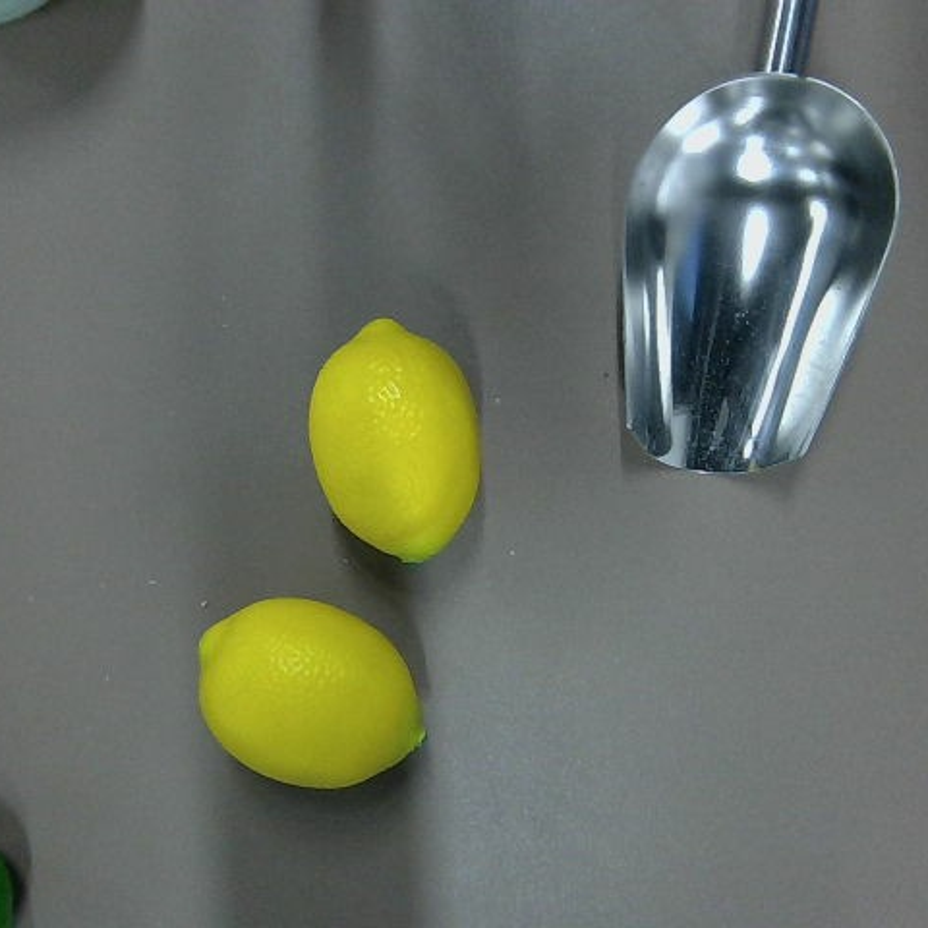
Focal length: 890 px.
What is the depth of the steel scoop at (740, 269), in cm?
32.5
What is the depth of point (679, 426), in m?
0.357
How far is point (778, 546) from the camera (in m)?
0.366
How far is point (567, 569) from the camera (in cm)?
37.3
